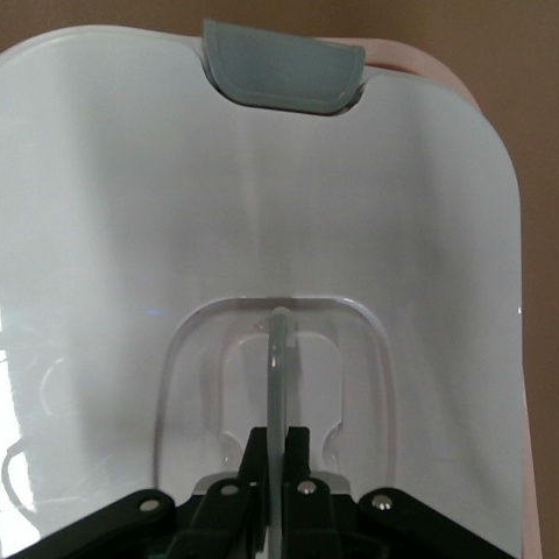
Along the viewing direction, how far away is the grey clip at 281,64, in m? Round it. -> roughly 0.19 meters
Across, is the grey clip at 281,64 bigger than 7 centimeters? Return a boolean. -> false
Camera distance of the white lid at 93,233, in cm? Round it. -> roughly 19 centimeters
